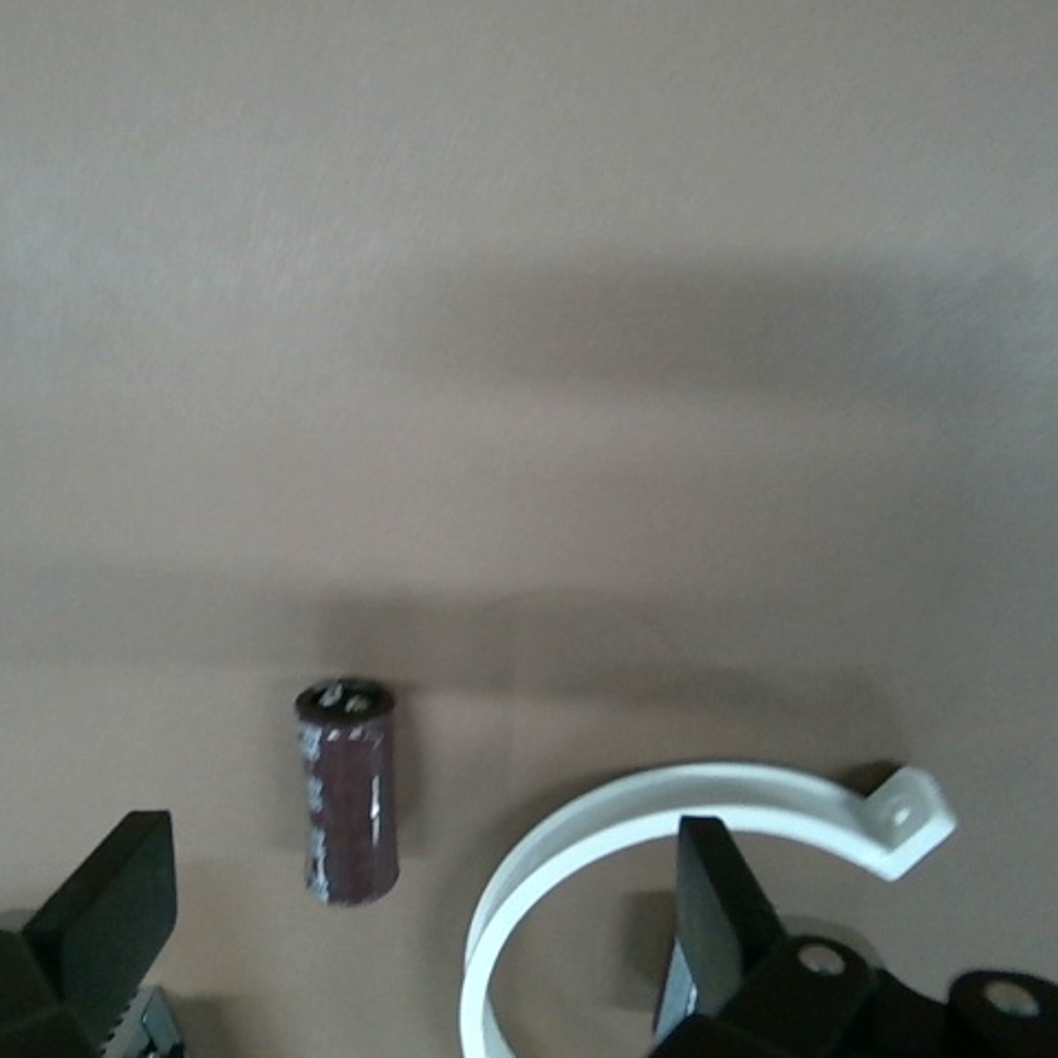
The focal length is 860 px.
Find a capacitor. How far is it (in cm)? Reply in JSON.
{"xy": [351, 790], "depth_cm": 24.3}
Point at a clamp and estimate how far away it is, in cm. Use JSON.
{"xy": [587, 834], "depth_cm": 25.2}
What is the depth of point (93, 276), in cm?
23.4
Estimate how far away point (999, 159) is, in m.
0.22
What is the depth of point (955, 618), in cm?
25.0
